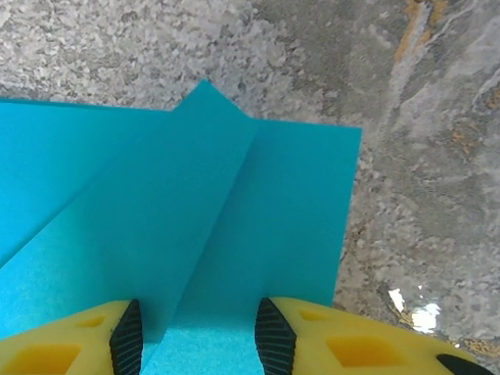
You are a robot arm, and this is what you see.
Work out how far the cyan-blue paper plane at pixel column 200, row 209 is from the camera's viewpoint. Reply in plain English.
The cyan-blue paper plane sits about 8.4 cm away.
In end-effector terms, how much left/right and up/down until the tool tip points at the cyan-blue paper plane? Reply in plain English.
Shift it 0.1 cm left and 2.7 cm up.
